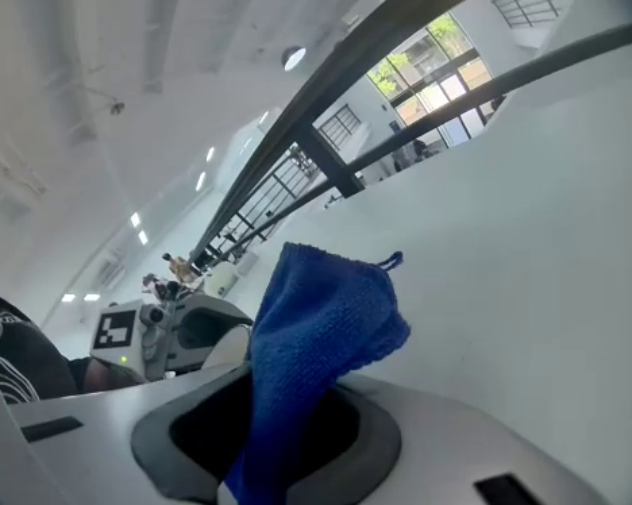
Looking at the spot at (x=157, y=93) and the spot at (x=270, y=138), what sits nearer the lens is the spot at (x=270, y=138).
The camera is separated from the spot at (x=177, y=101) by 2.813 meters.
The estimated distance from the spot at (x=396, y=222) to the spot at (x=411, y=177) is 0.114 meters.
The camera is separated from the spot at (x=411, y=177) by 0.349 meters.
